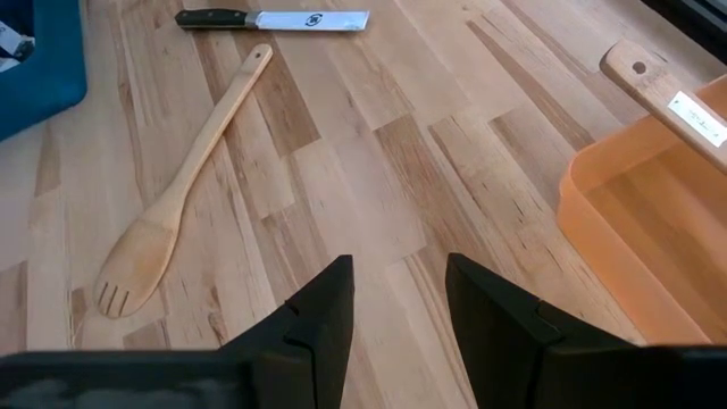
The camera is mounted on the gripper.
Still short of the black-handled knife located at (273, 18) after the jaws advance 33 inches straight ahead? No.
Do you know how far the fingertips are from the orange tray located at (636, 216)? 9.3 inches.
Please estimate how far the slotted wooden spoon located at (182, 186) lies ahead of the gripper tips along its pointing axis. 9.3 inches.
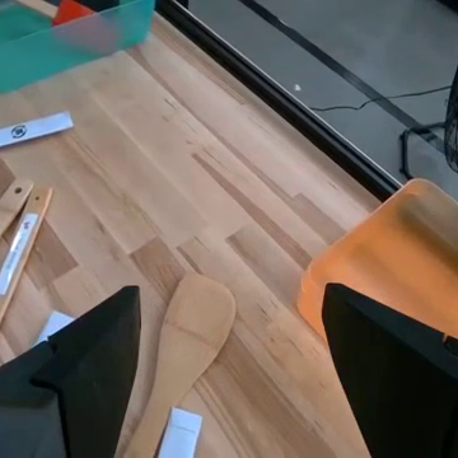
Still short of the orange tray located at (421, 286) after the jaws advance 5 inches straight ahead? Yes.
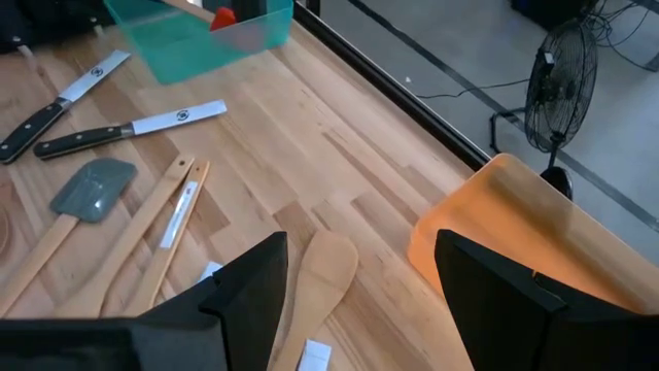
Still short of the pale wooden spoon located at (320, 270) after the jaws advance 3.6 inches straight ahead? Yes.
